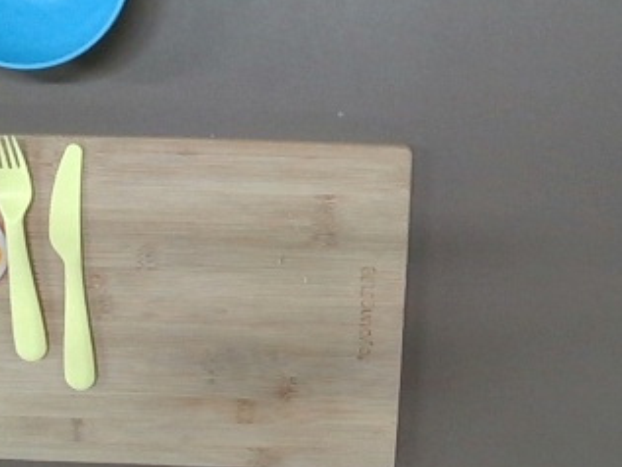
Are the camera and the point at column 63, row 250 separated by more than 30 inches? Write 1 for yes and 0 for no.
0
Estimate the camera's range to the point at column 79, row 424. Report lengths in inches.
~22.0 inches.
Quick one: depth of the point at column 420, row 28, in inches?
~20.2 inches.
Tell me if the point at column 385, row 295 is nearer to the camera than 10 inches. Write 1 for yes and 0 for no.
0
